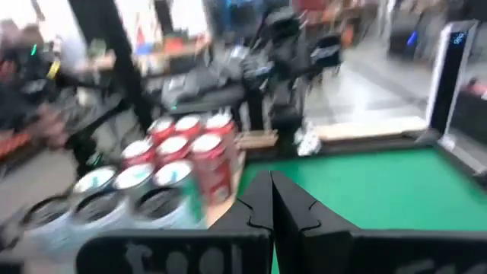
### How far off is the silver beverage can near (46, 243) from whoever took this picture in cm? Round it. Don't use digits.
Twenty-six centimetres.

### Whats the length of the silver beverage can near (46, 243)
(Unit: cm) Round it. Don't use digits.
Seven centimetres.

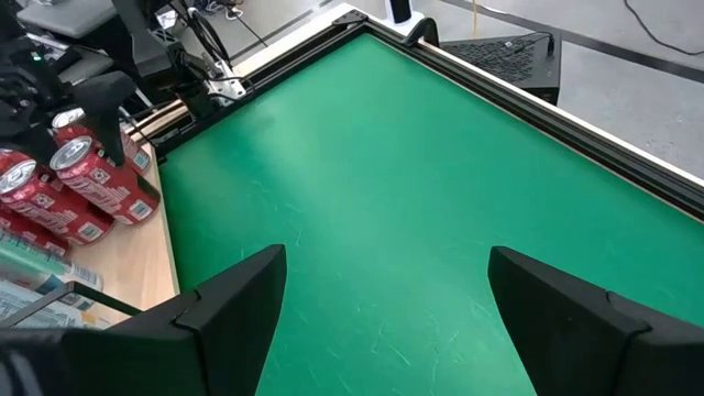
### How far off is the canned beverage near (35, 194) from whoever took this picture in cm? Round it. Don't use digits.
Forty-two centimetres.

